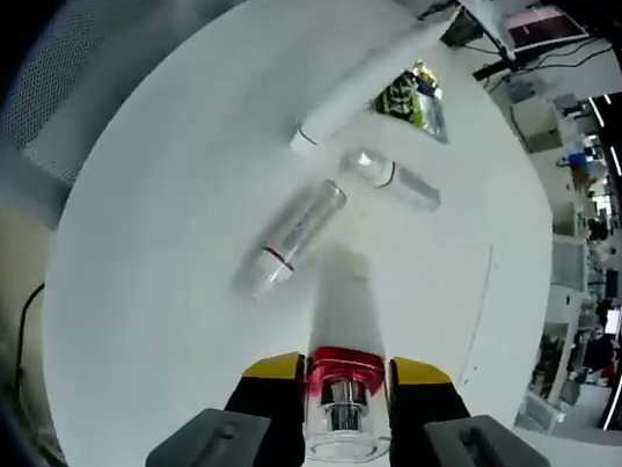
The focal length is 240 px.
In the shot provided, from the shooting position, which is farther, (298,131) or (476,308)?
(476,308)

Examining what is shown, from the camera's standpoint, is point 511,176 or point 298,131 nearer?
point 298,131

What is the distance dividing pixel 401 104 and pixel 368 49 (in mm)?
111

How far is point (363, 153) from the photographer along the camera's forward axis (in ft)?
0.801

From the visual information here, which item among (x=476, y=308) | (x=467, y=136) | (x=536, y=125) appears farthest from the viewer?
(x=536, y=125)

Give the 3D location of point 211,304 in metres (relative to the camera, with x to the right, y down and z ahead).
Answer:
(-0.086, 0.058, 0.188)

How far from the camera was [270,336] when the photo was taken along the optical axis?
0.671ft

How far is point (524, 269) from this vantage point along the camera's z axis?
17.69 inches

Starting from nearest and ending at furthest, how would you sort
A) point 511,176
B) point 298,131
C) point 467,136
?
point 298,131
point 467,136
point 511,176

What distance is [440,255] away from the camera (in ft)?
0.988

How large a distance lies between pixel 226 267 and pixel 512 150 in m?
0.745

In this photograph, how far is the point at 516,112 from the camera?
2.225m

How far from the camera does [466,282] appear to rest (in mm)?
324

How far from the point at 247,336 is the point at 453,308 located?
0.953ft

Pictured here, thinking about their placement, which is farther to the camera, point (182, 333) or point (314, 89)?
point (314, 89)

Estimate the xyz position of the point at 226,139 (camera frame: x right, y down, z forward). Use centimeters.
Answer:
(-8.0, -8.6, 20.4)

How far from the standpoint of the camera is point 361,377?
0.298ft

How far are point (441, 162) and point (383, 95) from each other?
13.5cm

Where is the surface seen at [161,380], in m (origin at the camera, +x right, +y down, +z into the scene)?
(-0.141, 0.126, 0.159)

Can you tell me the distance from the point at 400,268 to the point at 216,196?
21.2 centimetres

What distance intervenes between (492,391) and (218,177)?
0.679 meters

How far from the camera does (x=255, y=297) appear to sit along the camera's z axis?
0.181 metres

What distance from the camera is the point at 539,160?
1720 millimetres
